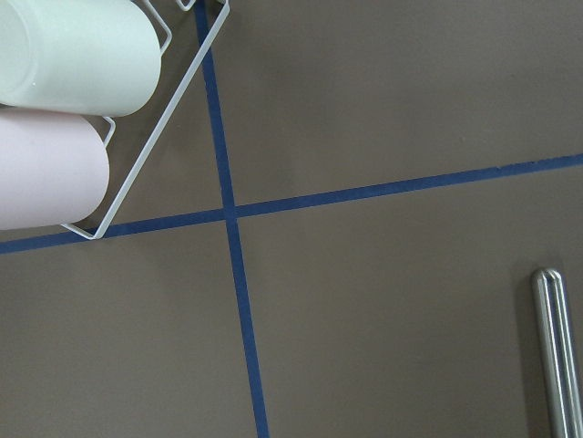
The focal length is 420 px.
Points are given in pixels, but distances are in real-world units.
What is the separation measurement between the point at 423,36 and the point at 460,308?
0.235 m

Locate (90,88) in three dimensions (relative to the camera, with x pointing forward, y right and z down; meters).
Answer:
(0.235, -0.112, -0.073)

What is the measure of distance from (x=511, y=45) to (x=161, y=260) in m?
0.351

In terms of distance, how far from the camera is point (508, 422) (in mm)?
364

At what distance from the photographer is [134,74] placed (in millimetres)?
254

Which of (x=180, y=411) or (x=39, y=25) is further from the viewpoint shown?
(x=180, y=411)

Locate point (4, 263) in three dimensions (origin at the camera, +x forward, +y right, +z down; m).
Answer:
(0.351, -0.240, 0.035)

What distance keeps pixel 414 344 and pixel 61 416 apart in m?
0.303

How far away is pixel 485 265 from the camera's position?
36.4cm

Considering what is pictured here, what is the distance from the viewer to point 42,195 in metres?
0.234

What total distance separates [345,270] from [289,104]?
5.85 inches

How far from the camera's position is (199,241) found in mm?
356

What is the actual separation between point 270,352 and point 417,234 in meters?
0.160

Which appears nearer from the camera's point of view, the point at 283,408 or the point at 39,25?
the point at 39,25

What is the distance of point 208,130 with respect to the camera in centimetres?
35.7

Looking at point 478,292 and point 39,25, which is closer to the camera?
point 39,25

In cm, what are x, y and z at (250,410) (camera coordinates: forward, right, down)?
(35.8, -3.5, 15.9)

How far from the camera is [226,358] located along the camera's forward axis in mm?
357

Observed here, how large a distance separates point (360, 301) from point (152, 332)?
0.177 m

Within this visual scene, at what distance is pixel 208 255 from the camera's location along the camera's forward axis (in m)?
0.357

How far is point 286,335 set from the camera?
14.12 inches
